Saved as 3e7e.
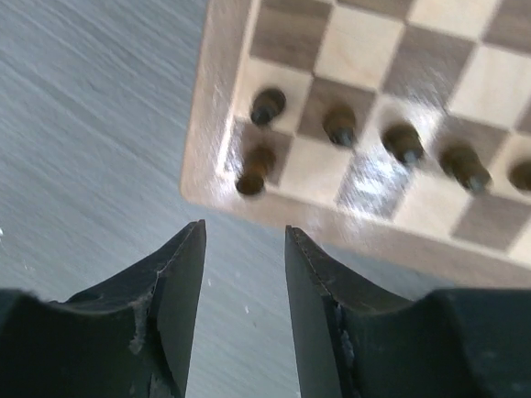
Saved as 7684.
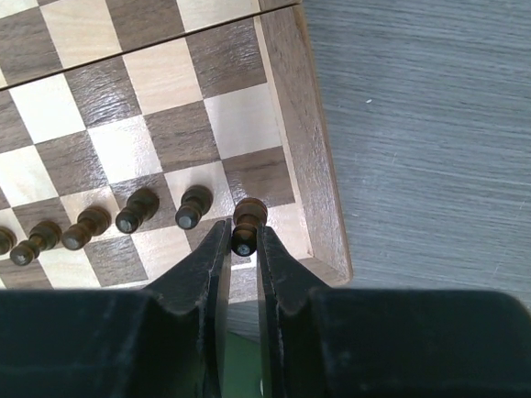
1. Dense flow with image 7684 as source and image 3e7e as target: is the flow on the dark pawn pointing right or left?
right
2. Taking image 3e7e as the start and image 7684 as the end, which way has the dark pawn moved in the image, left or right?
left
